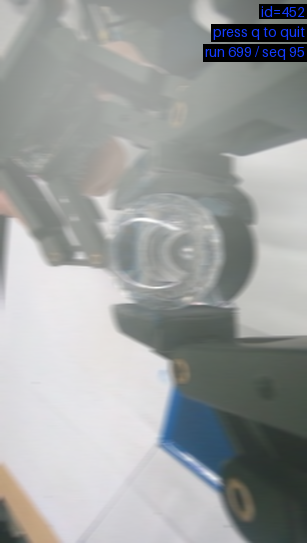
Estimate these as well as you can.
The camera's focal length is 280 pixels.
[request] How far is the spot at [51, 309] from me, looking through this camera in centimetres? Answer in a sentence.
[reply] It's roughly 36.3 centimeters from the lens.
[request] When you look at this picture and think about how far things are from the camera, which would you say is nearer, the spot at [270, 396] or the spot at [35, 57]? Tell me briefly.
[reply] The spot at [270, 396].
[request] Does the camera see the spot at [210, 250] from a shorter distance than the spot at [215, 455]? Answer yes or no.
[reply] yes
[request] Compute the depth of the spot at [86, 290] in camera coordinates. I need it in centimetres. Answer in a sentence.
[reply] The camera is 32.1 centimeters from the spot at [86, 290].
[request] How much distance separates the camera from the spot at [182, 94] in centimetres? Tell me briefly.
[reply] Somewhere near 7.4 centimeters.
